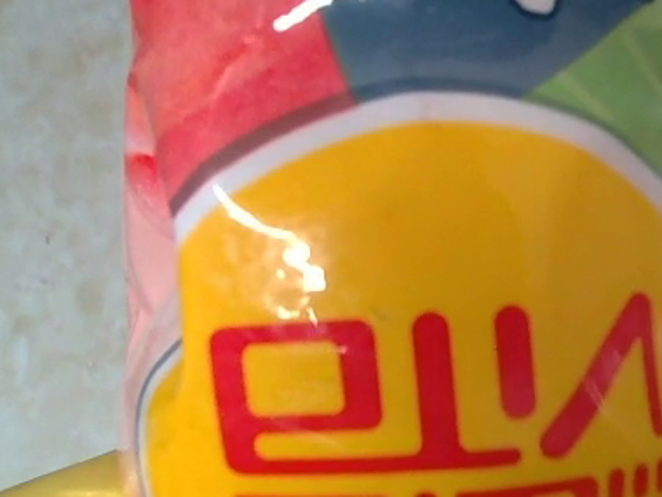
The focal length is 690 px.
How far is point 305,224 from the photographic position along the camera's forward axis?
5.5 centimetres

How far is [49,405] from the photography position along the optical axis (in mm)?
387

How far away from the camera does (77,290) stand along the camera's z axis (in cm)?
42.5

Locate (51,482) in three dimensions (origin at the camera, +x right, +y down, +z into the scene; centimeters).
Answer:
(-3.0, 2.5, 7.9)

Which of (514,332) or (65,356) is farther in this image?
(65,356)

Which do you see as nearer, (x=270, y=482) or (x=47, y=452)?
(x=270, y=482)

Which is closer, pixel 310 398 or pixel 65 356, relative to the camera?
pixel 310 398

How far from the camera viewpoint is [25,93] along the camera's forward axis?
0.517 m

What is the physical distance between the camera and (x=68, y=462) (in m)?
0.370

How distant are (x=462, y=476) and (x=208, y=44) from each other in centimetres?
4.2

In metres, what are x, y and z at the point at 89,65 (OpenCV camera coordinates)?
(-0.181, -0.139, 0.531)

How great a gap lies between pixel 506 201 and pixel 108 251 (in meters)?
0.413

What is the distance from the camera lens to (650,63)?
0.057 meters

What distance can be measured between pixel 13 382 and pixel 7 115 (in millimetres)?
206

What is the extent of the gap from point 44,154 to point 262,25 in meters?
0.468

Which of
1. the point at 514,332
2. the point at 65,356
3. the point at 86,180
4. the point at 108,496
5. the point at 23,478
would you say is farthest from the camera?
the point at 86,180

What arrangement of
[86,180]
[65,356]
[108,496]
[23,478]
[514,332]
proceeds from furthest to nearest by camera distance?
[86,180], [65,356], [23,478], [108,496], [514,332]

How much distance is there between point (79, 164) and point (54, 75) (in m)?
0.094

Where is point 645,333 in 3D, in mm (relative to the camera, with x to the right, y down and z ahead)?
(27, 7, 56)

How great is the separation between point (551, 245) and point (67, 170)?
466 millimetres

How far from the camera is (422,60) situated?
54 mm

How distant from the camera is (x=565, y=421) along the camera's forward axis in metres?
0.054

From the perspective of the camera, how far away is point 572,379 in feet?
0.179
